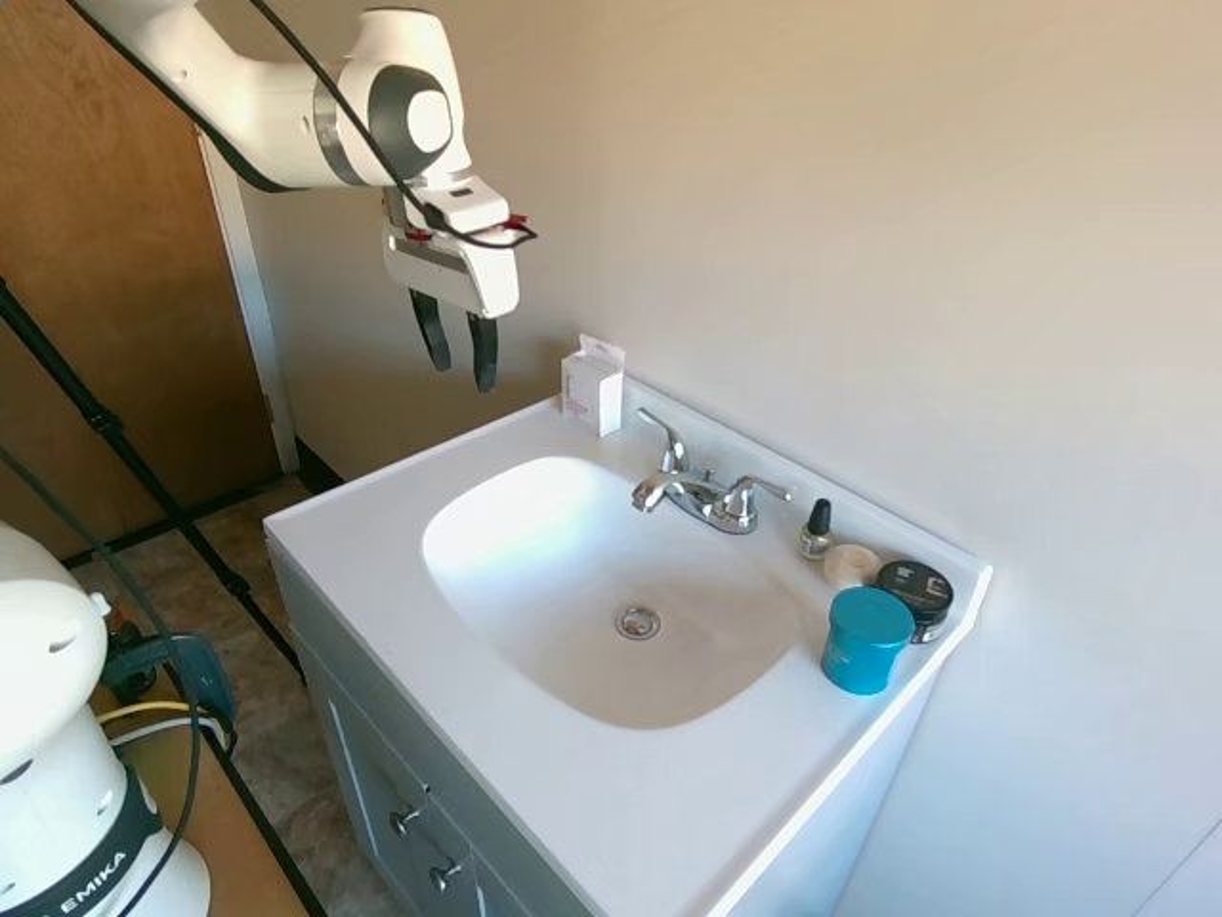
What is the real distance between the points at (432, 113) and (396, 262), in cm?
22.2
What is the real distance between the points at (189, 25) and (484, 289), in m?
0.284
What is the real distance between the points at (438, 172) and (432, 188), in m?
0.015
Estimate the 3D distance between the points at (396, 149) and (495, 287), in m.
0.152
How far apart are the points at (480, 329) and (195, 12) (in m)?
0.364
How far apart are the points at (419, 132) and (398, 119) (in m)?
0.022
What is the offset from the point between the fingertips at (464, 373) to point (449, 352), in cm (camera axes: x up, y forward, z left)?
2.7, 2.4, 2.2
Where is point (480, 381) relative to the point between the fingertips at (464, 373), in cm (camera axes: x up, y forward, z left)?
-1.3, -4.2, -2.4
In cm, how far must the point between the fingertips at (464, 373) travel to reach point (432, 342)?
5.1
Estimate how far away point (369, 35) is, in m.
0.600
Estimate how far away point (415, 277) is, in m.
0.781
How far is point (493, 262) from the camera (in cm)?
68.8
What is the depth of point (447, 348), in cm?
84.8
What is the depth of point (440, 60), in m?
0.645
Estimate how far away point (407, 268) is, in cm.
78.5
